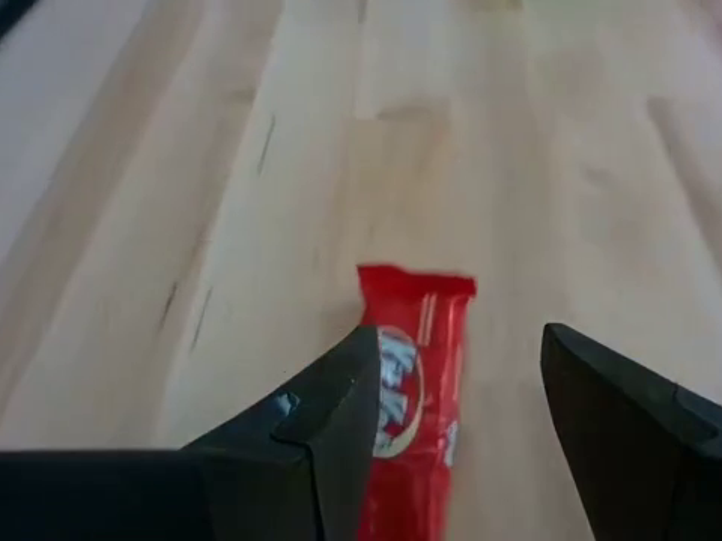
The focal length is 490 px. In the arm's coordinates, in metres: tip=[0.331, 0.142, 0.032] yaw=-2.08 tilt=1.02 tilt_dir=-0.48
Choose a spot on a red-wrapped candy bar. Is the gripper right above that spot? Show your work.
Red-wrapped candy bar: at (418, 361)
Spot straight below the gripper: (470, 418)
Offset right in the image: about -0.014 m
Offset up in the image: about 0.011 m
Image right, in the arm's axes = (cos(yaw), sin(yaw)) = (cos(-2.08), sin(-2.08)) = (-0.487, -0.873)
Image up, in the arm's axes = (-sin(yaw), cos(yaw)) = (0.873, -0.487)
Move = offset right * image right + offset up * image up = -0.014 * (-0.487, -0.873) + 0.011 * (0.873, -0.487) = (0.016, 0.007) m
New position = tip + move = (0.331, 0.142) + (0.016, 0.007) = (0.347, 0.149) m
Distance to move = sqrt(0.016^2 + 0.007^2) = 0.017 m
Lined up (within 0.02 m)? 0.017 < 0.02, so yes
